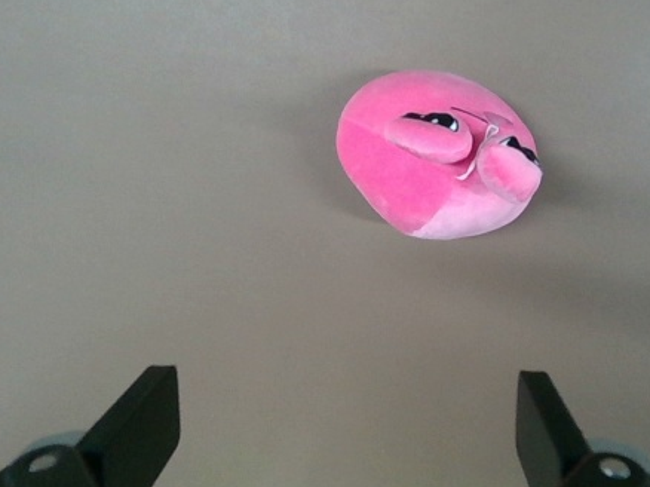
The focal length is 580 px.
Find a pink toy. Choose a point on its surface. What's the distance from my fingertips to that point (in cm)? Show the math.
Where the fingertips would meet: pixel (348, 406), depth ~ 16.4 cm
Pink toy: pixel (438, 155), depth ~ 40.3 cm
Ahead = object depth - fingertip depth = 40.3 - 16.4 = 23.9 cm
Right of the fingertips ~ 4.8 cm
Down from the fingertips ~ -8.6 cm
Straight-line distance = sqrt(ahead**2 + right**2 + down**2) = sqrt(23.9**2 + 4.8**2 + (-8.6)**2) = 25.8 cm
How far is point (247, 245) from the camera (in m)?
0.62
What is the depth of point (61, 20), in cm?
59.0
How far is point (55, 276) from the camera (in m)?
0.64
